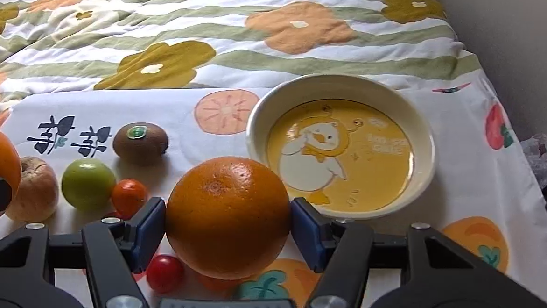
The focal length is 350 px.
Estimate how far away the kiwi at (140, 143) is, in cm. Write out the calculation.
Physical span ≈ 4.7 cm
Edge pixels: (140, 122), (140, 167)
Span in pixels = 167 - 122 = 45 px
Distance = focal length × physical span / span in pixels = 350 × 4.7 / 45 = 36.6 cm
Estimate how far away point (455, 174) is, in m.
0.316
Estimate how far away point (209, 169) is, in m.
0.137
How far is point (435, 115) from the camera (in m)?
0.383
